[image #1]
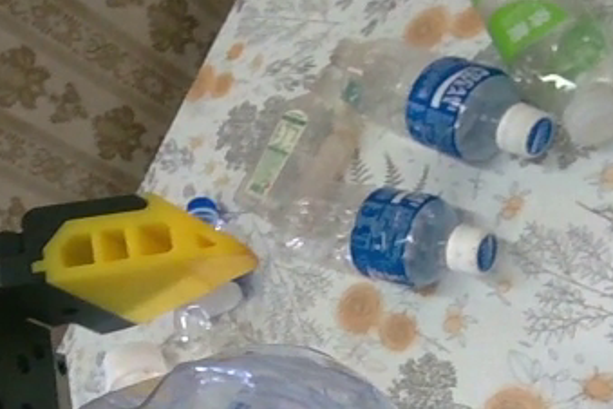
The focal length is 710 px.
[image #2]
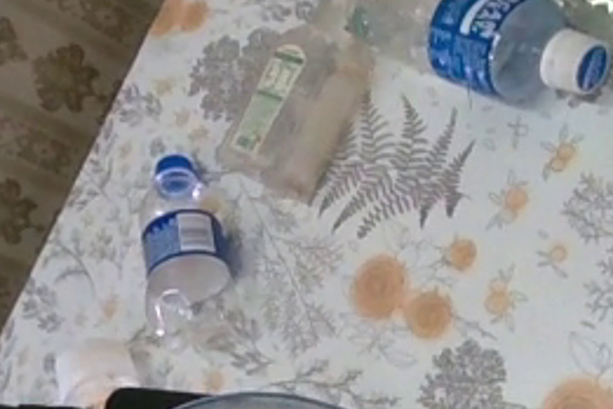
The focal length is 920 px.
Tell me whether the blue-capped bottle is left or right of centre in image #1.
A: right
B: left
A
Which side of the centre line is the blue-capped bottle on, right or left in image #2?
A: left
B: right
A
